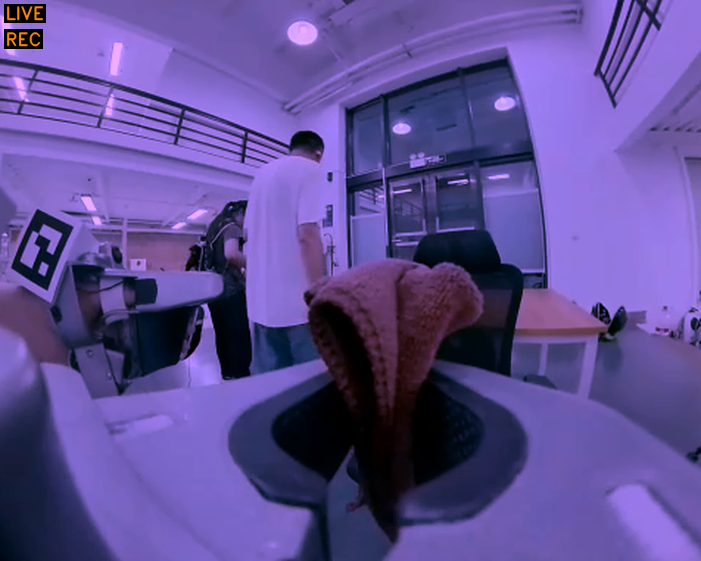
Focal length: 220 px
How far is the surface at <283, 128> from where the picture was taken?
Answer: 4.36 meters
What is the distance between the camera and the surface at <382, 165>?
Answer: 3.85 meters
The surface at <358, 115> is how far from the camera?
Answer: 4.10 meters
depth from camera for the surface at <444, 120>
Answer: 3.07 meters
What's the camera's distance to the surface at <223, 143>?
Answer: 3.46 meters
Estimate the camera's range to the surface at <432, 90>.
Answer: 3.08 meters
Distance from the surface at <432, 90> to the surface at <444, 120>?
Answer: 0.74 meters
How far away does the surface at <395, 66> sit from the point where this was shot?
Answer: 3.03 meters
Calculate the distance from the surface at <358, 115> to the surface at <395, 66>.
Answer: 1.32 meters
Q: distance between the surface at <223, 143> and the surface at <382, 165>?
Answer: 3.04 meters
